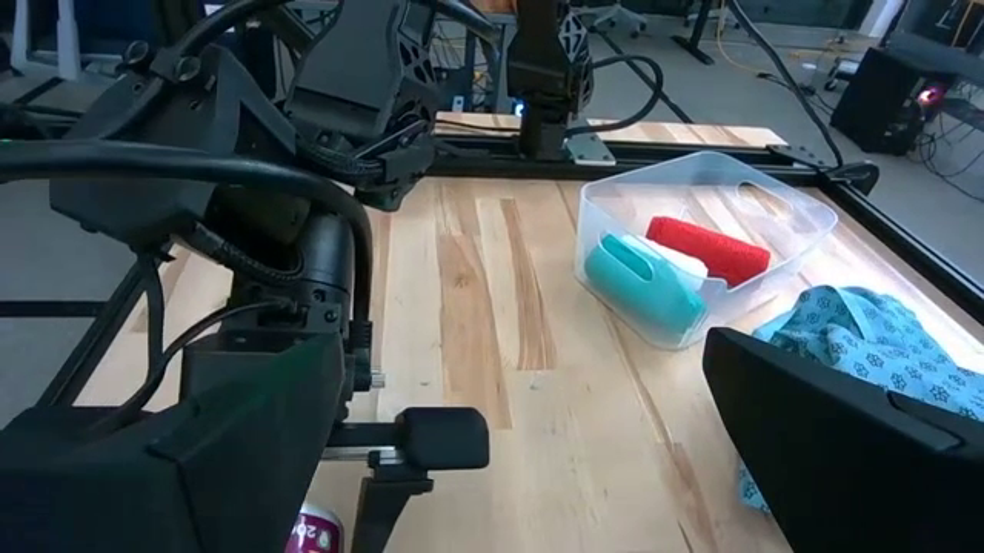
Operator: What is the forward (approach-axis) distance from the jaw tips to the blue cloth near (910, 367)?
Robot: 14.0 centimetres
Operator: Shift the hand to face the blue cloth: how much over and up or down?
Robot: 22.1 centimetres right / 8.9 centimetres down
